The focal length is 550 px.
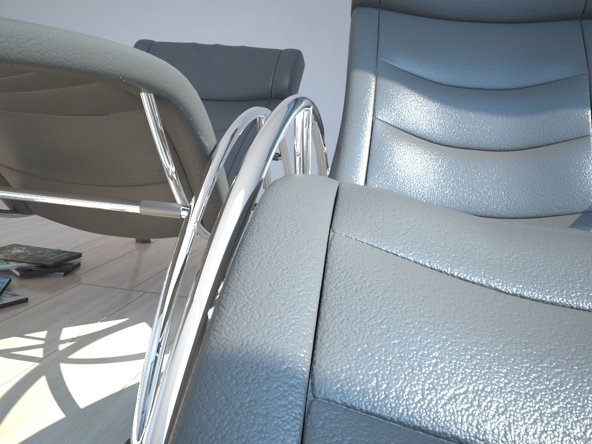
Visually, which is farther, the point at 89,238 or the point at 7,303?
the point at 89,238

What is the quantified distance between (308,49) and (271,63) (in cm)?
184

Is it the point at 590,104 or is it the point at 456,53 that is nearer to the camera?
the point at 590,104

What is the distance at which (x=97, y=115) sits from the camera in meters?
1.14

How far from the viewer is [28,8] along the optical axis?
4268 millimetres

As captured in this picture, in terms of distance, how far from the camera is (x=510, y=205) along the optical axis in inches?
49.6

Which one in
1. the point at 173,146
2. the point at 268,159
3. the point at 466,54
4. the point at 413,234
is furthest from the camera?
the point at 466,54

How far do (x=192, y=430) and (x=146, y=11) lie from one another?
433 centimetres

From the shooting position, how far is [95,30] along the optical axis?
4.21 meters

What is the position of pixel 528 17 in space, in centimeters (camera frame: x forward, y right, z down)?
(154, 66, -58)

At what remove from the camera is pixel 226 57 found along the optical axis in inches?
90.8

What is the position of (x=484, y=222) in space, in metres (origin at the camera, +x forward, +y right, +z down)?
(0.60, 0.21, 0.00)

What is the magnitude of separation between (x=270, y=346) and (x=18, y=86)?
2.44ft

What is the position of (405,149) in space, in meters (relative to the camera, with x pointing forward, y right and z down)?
(1.33, 0.27, -0.18)

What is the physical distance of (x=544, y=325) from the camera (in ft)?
1.34

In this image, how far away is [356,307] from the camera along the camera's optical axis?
386 millimetres

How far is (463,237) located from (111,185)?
1082 millimetres

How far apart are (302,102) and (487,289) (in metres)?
0.55

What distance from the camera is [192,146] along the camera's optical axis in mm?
1226

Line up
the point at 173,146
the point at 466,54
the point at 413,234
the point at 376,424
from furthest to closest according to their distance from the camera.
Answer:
the point at 466,54 > the point at 173,146 > the point at 413,234 > the point at 376,424

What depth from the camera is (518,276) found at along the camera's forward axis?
0.47 meters

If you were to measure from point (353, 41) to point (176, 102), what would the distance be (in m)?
0.65

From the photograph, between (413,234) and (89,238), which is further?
(89,238)
